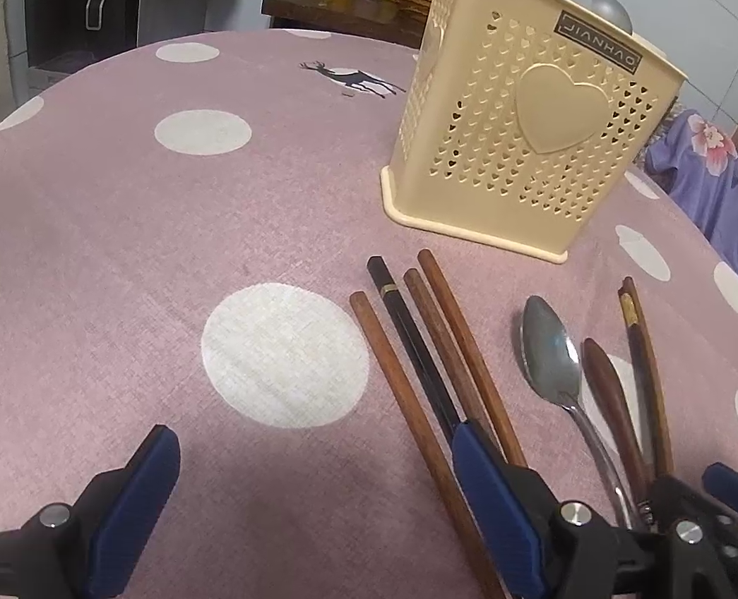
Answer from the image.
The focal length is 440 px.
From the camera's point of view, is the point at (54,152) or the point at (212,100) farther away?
the point at (212,100)
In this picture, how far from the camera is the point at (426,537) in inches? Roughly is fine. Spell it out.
five inches
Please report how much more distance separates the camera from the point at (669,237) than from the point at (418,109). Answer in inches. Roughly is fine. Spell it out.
seven inches
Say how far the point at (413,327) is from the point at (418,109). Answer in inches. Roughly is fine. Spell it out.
five inches
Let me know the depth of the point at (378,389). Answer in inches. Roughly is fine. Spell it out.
seven inches
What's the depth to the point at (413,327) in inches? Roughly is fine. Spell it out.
eight inches
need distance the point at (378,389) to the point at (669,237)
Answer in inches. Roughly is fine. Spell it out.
sixteen inches
